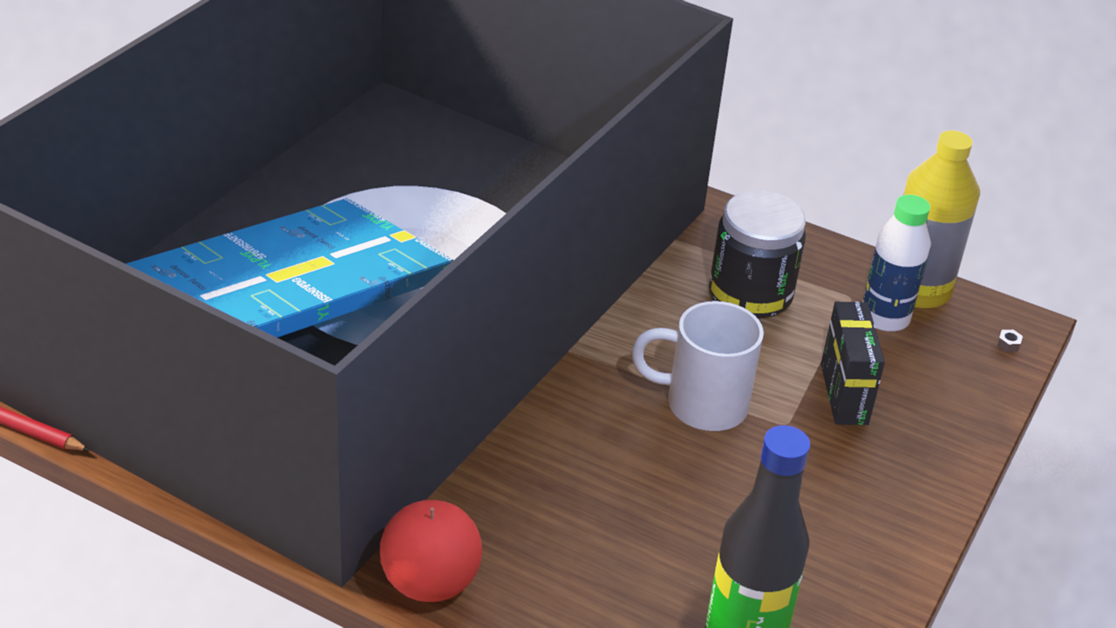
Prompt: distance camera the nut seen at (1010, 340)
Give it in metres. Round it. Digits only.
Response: 1.6

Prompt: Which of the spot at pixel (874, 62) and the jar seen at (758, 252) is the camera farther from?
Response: spot at pixel (874, 62)

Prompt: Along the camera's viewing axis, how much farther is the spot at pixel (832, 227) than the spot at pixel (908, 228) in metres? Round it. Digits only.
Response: 1.7

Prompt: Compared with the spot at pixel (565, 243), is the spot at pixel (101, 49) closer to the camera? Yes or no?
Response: No.

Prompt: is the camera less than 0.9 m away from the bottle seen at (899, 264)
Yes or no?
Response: No.

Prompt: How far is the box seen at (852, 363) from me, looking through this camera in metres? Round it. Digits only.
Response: 1.4

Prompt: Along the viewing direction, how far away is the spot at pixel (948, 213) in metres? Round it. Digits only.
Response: 1.5

